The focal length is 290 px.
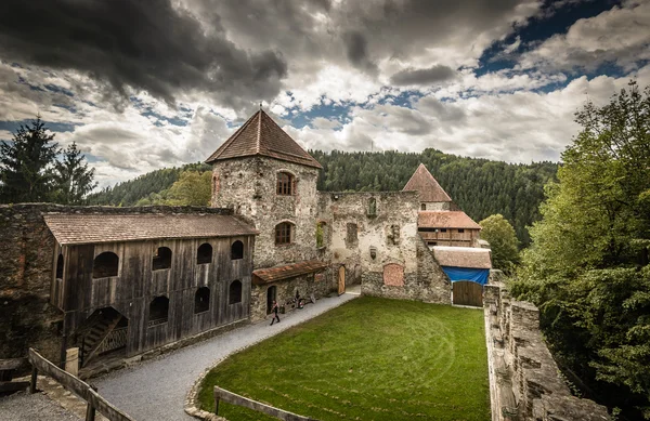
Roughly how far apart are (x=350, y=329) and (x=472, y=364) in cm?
591

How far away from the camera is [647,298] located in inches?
286

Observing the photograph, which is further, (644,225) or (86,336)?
(86,336)

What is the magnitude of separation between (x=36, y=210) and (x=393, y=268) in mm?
19785

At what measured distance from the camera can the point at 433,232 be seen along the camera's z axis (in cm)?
3241

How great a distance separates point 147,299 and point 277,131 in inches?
507

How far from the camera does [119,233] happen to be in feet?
36.4

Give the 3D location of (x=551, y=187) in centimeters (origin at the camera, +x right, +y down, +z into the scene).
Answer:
(1323, -133, 1692)

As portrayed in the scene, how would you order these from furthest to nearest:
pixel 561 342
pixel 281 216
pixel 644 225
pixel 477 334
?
pixel 281 216
pixel 477 334
pixel 561 342
pixel 644 225

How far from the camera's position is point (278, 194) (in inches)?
734

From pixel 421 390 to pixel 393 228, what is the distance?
13112 mm

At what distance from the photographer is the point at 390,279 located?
21.8 m

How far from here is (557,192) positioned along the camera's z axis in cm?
1625

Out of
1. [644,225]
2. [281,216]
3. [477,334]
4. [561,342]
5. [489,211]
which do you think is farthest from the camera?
[489,211]

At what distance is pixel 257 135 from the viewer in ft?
59.7

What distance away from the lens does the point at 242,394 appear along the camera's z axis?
9344 mm

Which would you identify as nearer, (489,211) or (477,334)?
(477,334)

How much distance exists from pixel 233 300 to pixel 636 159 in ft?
60.5

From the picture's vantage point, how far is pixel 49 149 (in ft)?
85.8

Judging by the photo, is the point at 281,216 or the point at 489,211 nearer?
the point at 281,216

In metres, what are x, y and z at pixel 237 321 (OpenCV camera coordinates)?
(-4.63, 5.93, 15.42)

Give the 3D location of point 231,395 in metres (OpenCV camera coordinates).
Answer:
(-2.01, 3.98, 6.24)

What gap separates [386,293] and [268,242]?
10.0 meters
